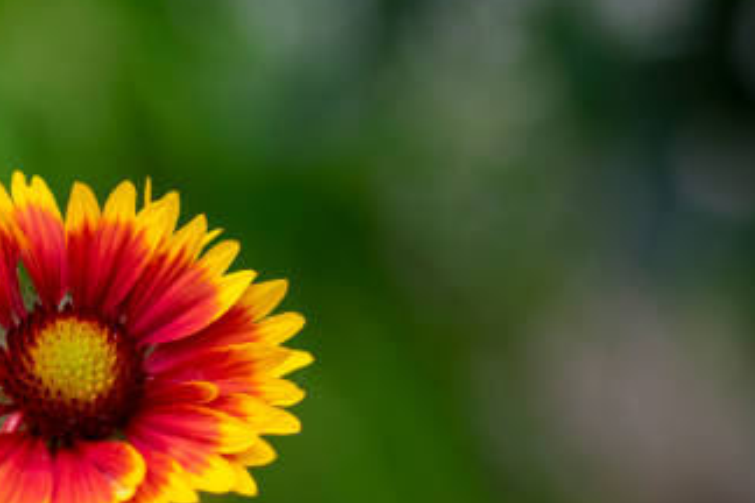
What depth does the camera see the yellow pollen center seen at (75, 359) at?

about 296 mm

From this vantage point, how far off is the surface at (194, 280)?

about 284 mm

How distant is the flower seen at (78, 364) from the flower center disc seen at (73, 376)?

about 3 mm

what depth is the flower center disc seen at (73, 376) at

about 293 mm

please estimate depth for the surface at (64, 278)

about 297 mm

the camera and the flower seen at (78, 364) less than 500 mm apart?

yes

